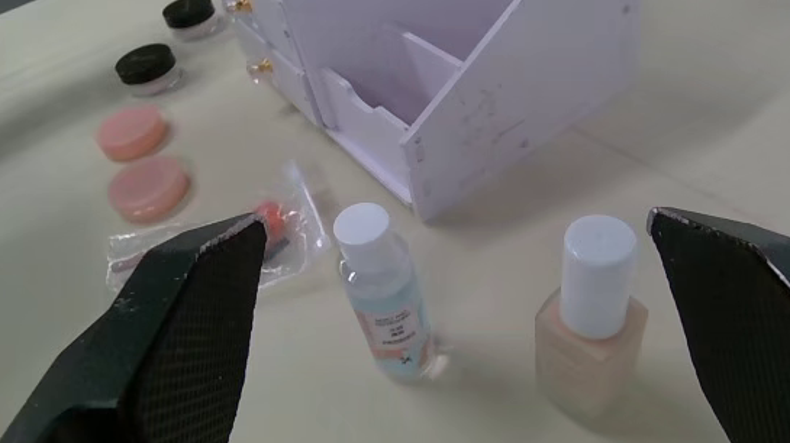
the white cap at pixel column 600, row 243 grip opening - 0.022 m
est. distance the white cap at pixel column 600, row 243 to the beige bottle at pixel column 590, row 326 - 0.037 m
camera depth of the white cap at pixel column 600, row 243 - 0.186 m
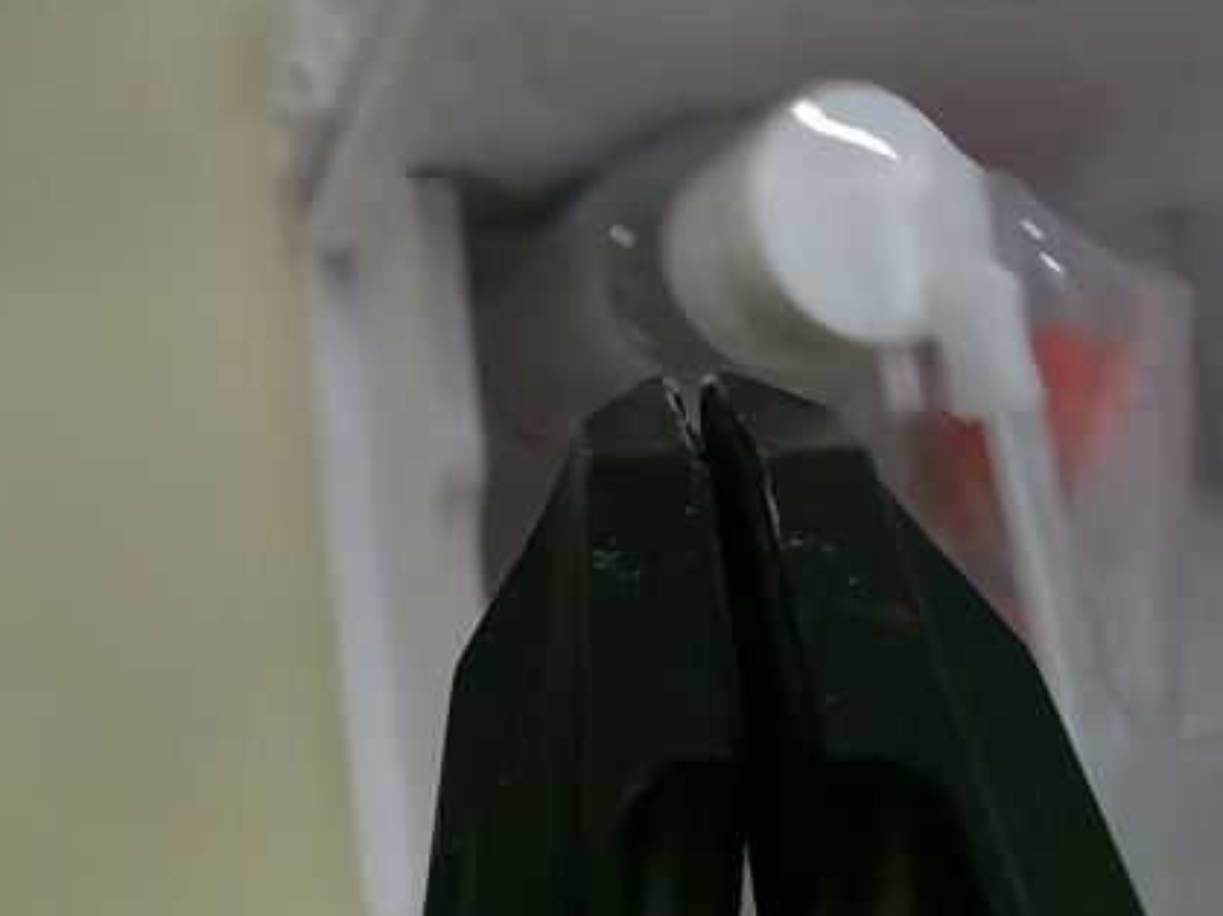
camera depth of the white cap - 0.100 m
